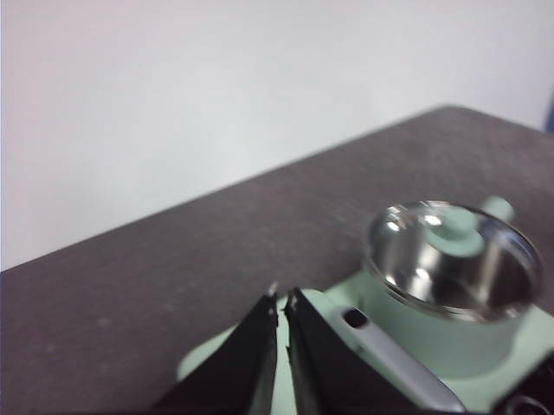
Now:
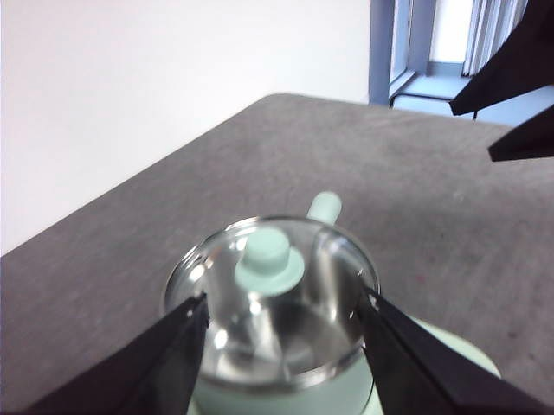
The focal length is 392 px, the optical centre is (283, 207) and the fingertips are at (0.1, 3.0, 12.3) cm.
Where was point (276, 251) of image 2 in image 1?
[466, 225]
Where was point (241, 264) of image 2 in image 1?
[429, 228]
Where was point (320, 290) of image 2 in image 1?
[478, 274]
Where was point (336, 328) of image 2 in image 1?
[484, 306]
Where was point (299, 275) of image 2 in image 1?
[478, 249]
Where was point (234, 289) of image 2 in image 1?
[409, 251]
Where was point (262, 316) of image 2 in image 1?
[424, 280]
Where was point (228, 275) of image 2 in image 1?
[409, 239]
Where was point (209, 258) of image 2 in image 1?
[399, 222]
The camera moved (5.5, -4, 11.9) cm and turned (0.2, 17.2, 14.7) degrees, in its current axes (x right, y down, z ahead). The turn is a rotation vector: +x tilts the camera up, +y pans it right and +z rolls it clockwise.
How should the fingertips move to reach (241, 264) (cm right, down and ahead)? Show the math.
Match in image 1: (429, 228)
Lens distortion: small
Corrected for the turn = (429, 228) rotated by (-0.2, -17.2, -14.7) degrees = (307, 207)
Parallax in x = 307 − 241 = 66 px
Pixels from centre = 307 − 283 = 24 px
Depth = (focal length × move right − pixels from centre × move ahead) ÷ parallax = (392 × 5.5 − 24 × 11.9) ÷ 66 = (2156 − 285.6) ÷ 66 = 1870.4 ÷ 66 = 28.3 cm
Right of the camera = (x − centre x) × depth ÷ focal length = (241 − 283) × 28.3 ÷ 392 = -3.0 cm
Down from the camera = (y − centre y) × depth ÷ focal length = (264 − 207) × 28.3 ÷ 392 = 4.1 cm
Offset = (right, down, depth) − fingertips = (-3.0, 4.1, 28.3) − (0.1, 3.0, 12.3) = (-3.1, 1.1, 16.0) cm
If I closed now, would that point be between the fingertips? no
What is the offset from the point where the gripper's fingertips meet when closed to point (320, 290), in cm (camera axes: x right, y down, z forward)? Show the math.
Match in image 1: (478, 274)
Lens distortion: small
Corrected for the turn = (478, 274) rotated by (-0.2, -17.2, -14.7) degrees = (357, 236)
Parallax in y = 236 − 290 = -54 px
Pixels from centre = 236 − 207 = 29 px
Depth = (focal length × move down − pixels from centre × move ahead) ÷ parallax = (392 × (-4) − 29 × 11.9) ÷ (-54) = (-1568 − 345.1) ÷ (-54) = -1913.1 ÷ (-54) = 35.4 cm
Right of the camera = (x − centre x) × depth ÷ focal length = (320 − 283) × 35.4 ÷ 392 = 3.3 cm
Down from the camera = (y − centre y) × depth ÷ focal length = (290 − 207) × 35.4 ÷ 392 = 7.5 cm
Offset = (right, down, depth) − fingertips = (3.3, 7.5, 35.4) − (0.1, 3.0, 12.3) = (3.2, 4.5, 23.1) cm
If I closed now, would that point be between the fingertips? no
